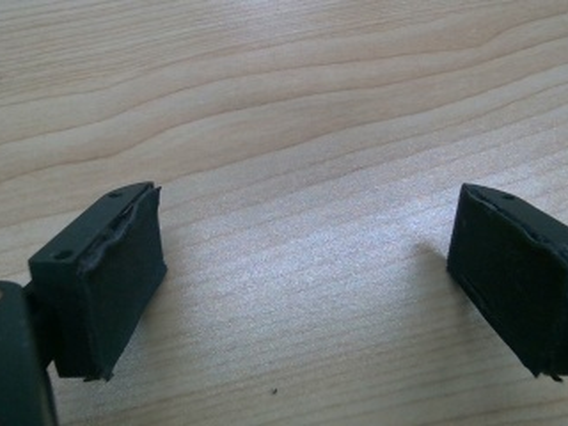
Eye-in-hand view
Along the viewing direction, how far away is the spot at x=167, y=267? Use a full sentence.

The camera sees the spot at x=167, y=267 at a depth of 10.6 centimeters.

Estimate the distance that separates the spot at x=520, y=98 and the spot at x=554, y=64. Use a full sentence.

A string stretched from the spot at x=520, y=98 to the spot at x=554, y=64 would measure 2.3 centimeters.

depth of the spot at x=345, y=73
Use a full sentence.

The picture puts the spot at x=345, y=73 at a depth of 13.5 centimeters.

Please give distance of the spot at x=245, y=89 from the spot at x=167, y=267. Use a full sentence.

The direct distance between the spot at x=245, y=89 and the spot at x=167, y=267 works out to 6.5 centimeters.

What's the distance from my viewpoint to the spot at x=34, y=183? Use a full sentence.

The camera depth at the spot at x=34, y=183 is 11.5 centimeters.

How far is the spot at x=520, y=98 from where the picture was taken? Use a full sentence.

The depth of the spot at x=520, y=98 is 13.1 centimeters.

The spot at x=554, y=64: more than 19 centimeters from the lens or not? (yes/no)

No.

please estimate depth for the spot at x=448, y=123
Use a full sentence.

From the lens, the spot at x=448, y=123 is about 12.6 centimeters away.

